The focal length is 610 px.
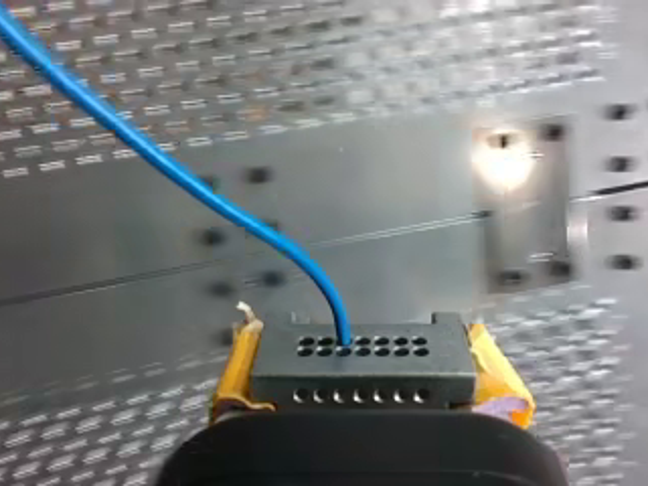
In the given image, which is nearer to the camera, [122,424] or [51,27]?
[51,27]

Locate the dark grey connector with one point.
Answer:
[363, 359]

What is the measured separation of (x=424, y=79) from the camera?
1.137ft

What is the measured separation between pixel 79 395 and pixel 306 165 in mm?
188

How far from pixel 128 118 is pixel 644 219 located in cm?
30.7

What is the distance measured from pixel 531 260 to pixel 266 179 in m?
0.164

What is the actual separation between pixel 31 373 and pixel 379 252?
21.3 cm

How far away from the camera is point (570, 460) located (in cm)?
38.4

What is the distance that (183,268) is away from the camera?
35.5 cm

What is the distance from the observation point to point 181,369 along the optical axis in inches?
14.28

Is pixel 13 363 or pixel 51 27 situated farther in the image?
pixel 13 363

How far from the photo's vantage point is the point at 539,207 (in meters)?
0.355

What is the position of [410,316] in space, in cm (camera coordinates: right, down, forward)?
(5.2, 4.5, 36.6)

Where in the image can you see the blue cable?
(175, 173)

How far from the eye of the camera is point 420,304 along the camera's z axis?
1.197 ft

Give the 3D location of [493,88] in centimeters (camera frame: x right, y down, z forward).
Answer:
(9.7, -8.9, 34.9)

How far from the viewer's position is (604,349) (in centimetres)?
37.5

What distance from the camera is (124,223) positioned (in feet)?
1.148
